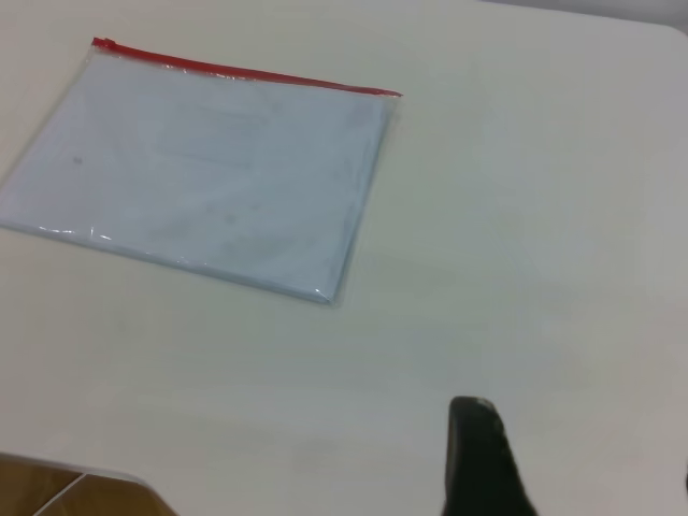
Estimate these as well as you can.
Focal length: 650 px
How far is the bag seen at (203, 183) away from the zipper seen at (247, 72)? Give it in cm. Answer: approximately 14.3 cm
How far away from the viewer does the bag seen at (203, 183) sit? Give it in cm. Answer: approximately 58.6 cm
Okay, point (540, 389) versus the zipper seen at (247, 72): which one's closer to the camera? Answer: point (540, 389)
Taking 100 cm as the threshold, is point (667, 194) beyond it from the camera? Reply YES or NO. Answer: NO
Estimate the distance between the camera and point (491, 368). Give it in cm. Answer: approximately 50.2 cm
How far is it from point (540, 389) over to point (491, 368)? Give it in cm. Answer: approximately 3.8 cm
